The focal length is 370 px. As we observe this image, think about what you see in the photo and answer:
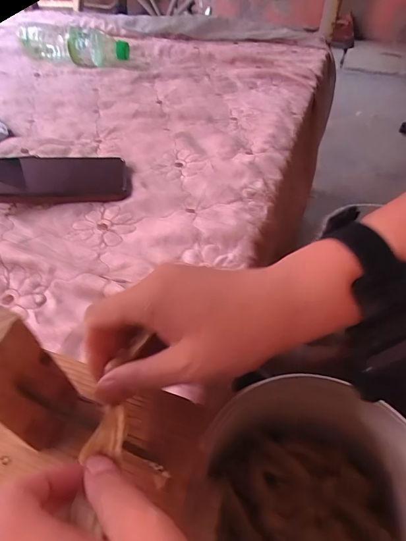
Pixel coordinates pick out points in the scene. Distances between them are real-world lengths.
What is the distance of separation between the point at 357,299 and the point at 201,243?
208mm

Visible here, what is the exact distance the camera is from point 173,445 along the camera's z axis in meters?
0.232

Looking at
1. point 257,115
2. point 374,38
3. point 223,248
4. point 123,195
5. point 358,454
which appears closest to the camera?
point 223,248

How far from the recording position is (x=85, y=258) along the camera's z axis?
0.381 meters

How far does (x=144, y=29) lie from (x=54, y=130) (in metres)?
0.435

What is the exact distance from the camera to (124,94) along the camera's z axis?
0.631 m

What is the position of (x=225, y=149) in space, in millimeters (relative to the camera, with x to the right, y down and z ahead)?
(30, -164, 500)

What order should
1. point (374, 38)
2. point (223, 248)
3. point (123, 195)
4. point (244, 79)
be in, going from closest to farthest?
point (223, 248), point (123, 195), point (244, 79), point (374, 38)

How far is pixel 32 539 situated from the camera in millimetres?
138

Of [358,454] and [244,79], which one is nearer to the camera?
[358,454]

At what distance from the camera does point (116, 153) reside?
51.1cm

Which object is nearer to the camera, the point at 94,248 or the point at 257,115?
the point at 94,248

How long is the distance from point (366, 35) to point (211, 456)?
1.663 meters

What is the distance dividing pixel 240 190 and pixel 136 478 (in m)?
0.328

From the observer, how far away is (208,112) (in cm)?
57.9

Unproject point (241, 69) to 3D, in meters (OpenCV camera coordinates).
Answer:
(0.070, -0.366, 0.670)

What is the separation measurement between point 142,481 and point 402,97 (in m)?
1.418

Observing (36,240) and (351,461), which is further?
(351,461)

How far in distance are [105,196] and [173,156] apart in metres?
0.118

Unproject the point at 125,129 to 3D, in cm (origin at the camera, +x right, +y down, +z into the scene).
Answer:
(-11.5, -20.8, 54.5)

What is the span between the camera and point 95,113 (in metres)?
0.585

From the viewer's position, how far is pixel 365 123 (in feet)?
3.968

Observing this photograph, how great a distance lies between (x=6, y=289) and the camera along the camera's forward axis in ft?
1.162
